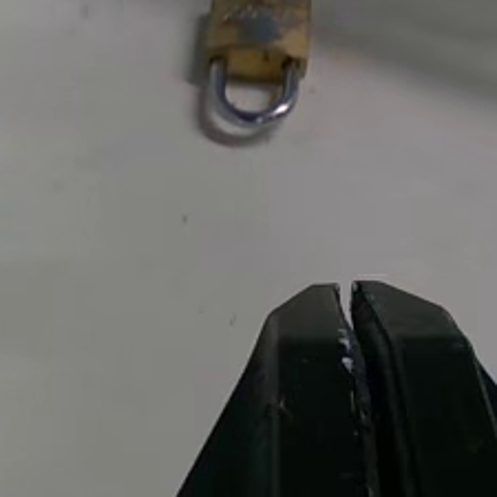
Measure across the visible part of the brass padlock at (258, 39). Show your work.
True size ≈ 2.3 cm
Endpoints: (205, 31), (307, 48)
Size in pixels = √((307 − 205)² + (48 − 31)²) = 103 px
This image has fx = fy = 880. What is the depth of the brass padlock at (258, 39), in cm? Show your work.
Depth = focal length × true size ÷ size in pixels = 880 × 2.3 ÷ 103 = 19.7 cm
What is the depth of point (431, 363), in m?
0.074
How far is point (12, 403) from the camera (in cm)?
14.7
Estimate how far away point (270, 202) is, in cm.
17.7
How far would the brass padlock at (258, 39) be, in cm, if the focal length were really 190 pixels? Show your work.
Depth = focal length × true size ÷ size in pixels = 190 × 2.3 ÷ 103 = 4.2 cm
